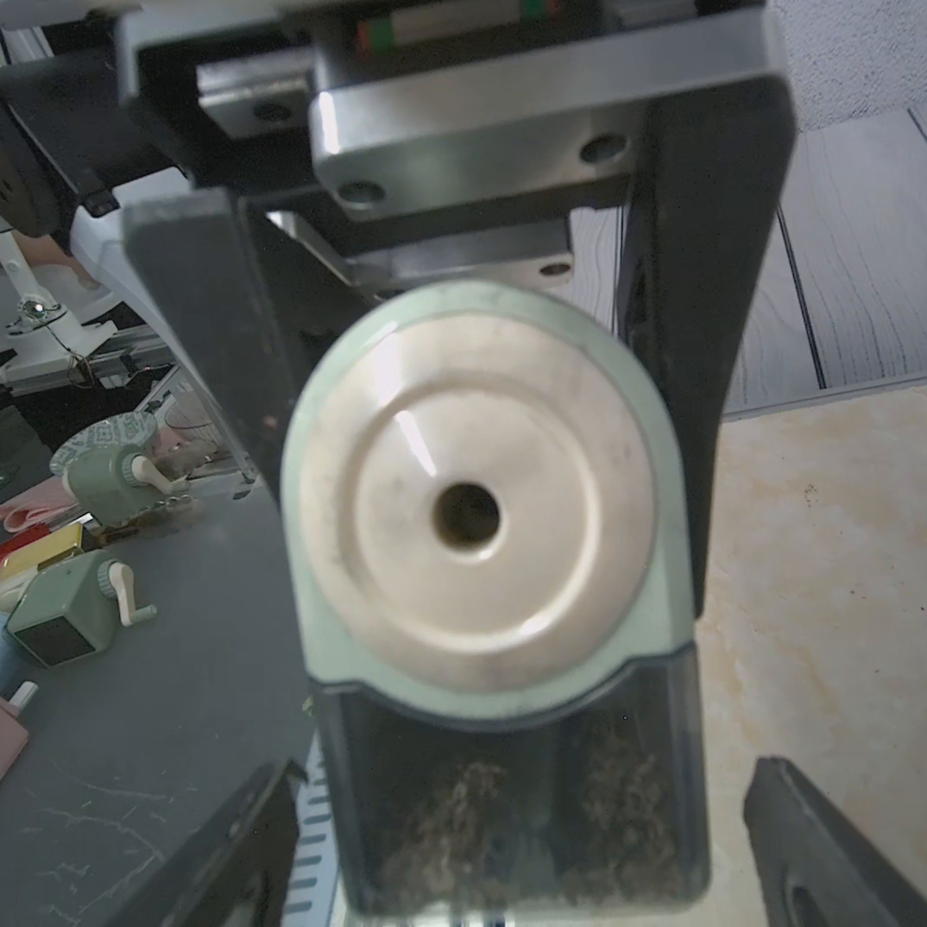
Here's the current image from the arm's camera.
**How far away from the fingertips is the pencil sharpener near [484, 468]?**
0.052m.

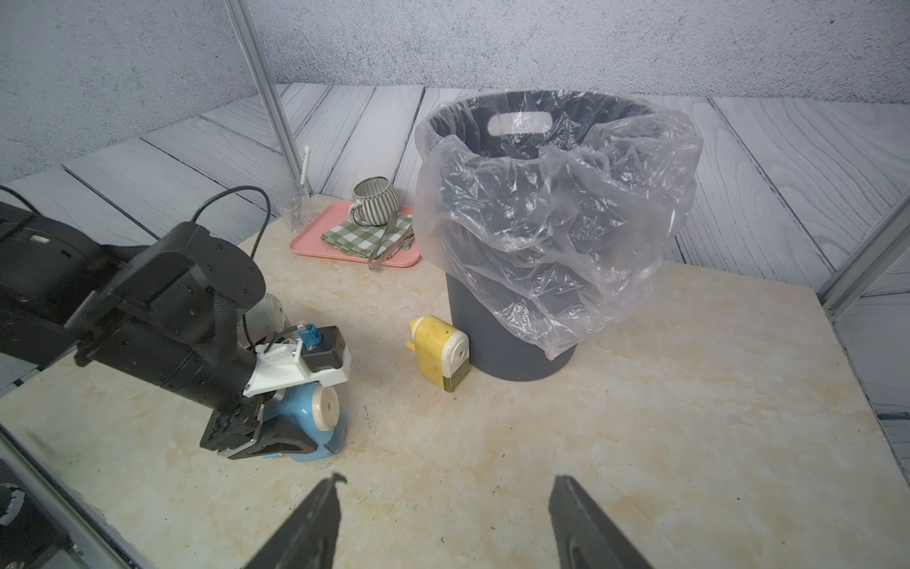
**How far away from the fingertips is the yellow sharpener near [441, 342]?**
0.288m.

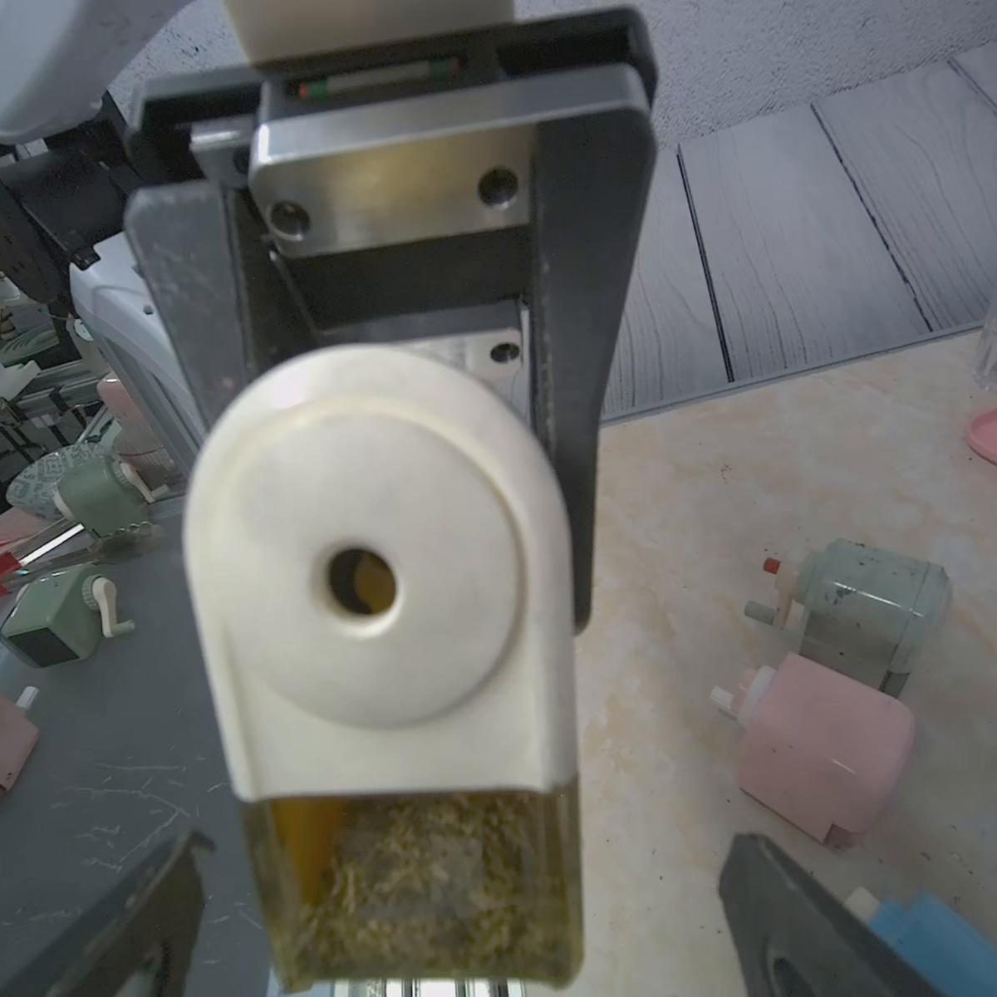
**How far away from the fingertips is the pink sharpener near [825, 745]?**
0.248m.

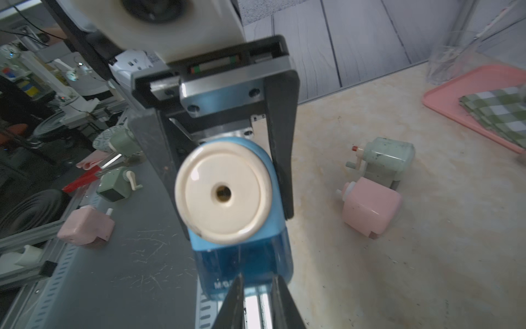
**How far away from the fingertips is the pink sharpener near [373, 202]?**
0.245m.

